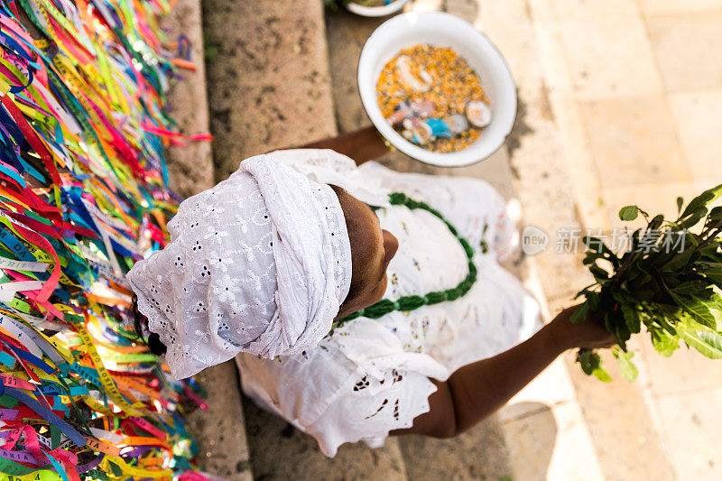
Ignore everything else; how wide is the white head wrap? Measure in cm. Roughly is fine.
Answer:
24 cm
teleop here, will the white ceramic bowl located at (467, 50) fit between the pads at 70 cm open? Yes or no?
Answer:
yes
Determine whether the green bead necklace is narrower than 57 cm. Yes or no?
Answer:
yes
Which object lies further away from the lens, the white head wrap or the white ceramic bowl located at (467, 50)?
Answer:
the white ceramic bowl
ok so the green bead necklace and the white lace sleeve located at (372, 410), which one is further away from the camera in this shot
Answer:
the green bead necklace
